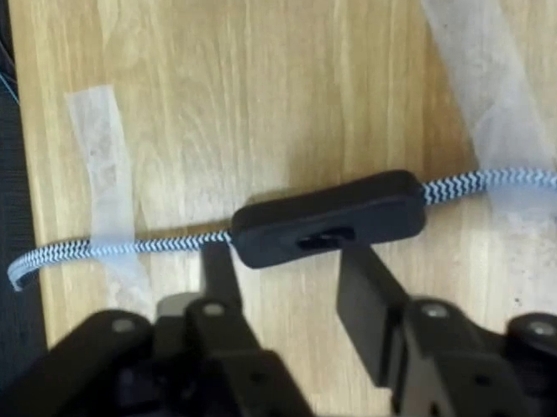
Q1. Give the pixel coordinates of the inline switch.
A1. (328,219)

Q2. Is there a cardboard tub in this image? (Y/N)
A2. N.

